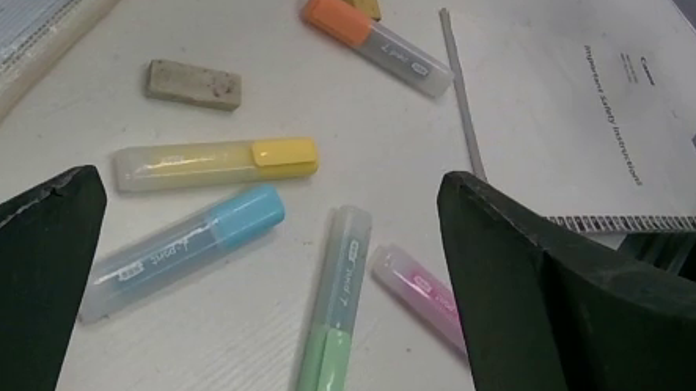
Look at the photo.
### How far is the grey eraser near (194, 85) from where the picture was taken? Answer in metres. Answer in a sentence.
The distance from the camera to the grey eraser near (194, 85) is 0.353 m.

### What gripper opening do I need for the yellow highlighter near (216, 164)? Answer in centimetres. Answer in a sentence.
Edge to edge, the yellow highlighter near (216, 164) spans 2.3 cm.

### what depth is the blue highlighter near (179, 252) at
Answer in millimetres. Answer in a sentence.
Seen from the camera, the blue highlighter near (179, 252) lies at a depth of 310 mm.

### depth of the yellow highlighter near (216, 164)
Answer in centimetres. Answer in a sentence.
The yellow highlighter near (216, 164) appears at a camera distance of 33.8 cm.

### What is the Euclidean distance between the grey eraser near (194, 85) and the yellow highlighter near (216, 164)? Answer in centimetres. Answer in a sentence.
The estimated distance from the yellow highlighter near (216, 164) to the grey eraser near (194, 85) is 4.8 cm.

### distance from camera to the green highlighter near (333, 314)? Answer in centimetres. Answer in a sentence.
Looking through the camera, the green highlighter near (333, 314) is about 33.3 cm away.

